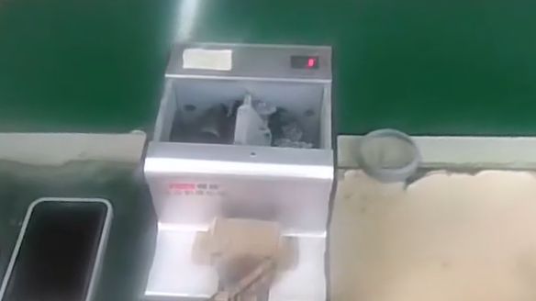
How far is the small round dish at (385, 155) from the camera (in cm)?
53.4
